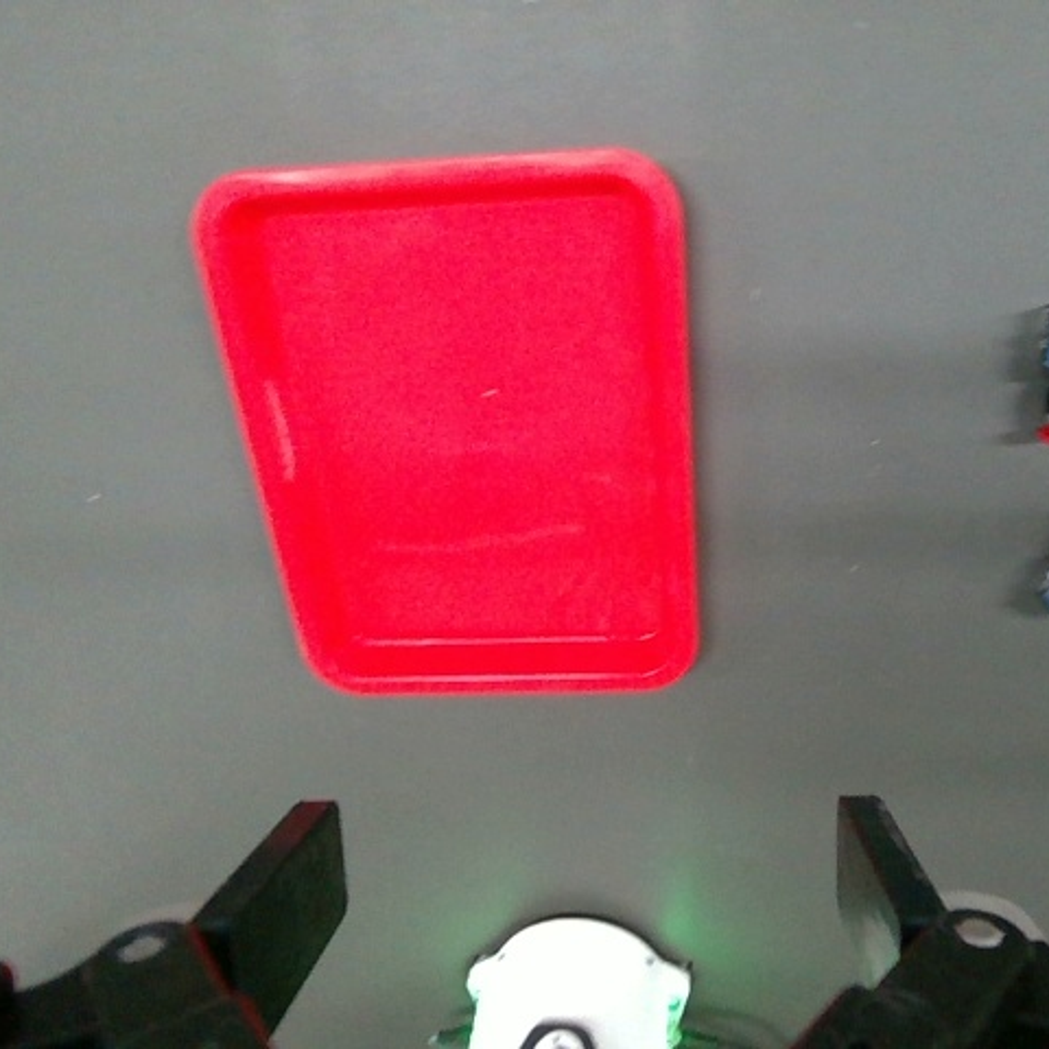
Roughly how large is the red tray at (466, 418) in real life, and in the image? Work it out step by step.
Actual size ≈ 33.4 cm
Edge pixels: (435, 161), (468, 693)
Size in the image = √((468 − 435)² + (693 − 161)²) = 533 px
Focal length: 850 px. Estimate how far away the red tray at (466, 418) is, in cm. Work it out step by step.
Distance from the camera = focal length × actual size ÷ size in the image = 850 × 33.4 ÷ 533 = 53.3 cm
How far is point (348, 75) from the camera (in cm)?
44.6
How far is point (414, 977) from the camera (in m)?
0.74
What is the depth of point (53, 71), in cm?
45.2
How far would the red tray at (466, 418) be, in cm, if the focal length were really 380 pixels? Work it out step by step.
Distance from the camera = focal length × actual size ÷ size in the image = 380 × 33.4 ÷ 533 = 23.8 cm
